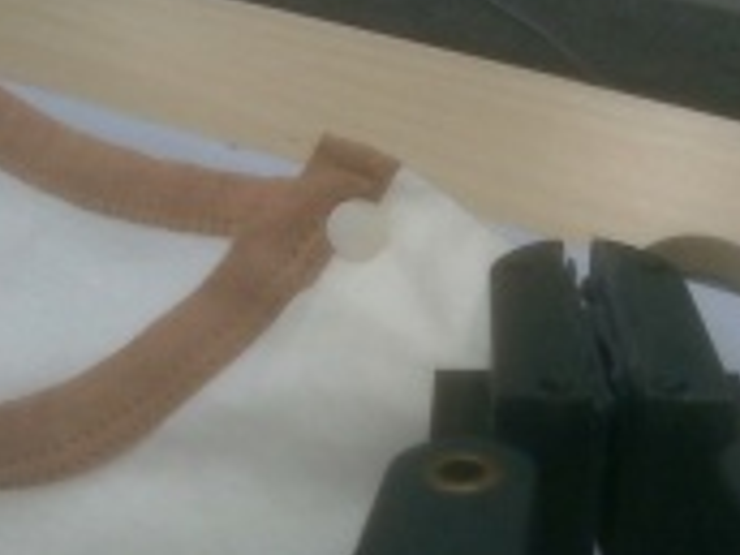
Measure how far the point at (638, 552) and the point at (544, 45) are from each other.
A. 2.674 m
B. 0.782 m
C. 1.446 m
C. 1.446 m
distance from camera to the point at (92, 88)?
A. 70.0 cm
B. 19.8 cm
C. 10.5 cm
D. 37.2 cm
D. 37.2 cm
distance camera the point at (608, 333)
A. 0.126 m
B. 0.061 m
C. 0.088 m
C. 0.088 m
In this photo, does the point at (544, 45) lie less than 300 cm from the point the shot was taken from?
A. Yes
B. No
A. Yes
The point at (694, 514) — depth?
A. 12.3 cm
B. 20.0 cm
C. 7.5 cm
C. 7.5 cm
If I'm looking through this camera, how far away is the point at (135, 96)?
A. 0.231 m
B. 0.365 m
B. 0.365 m
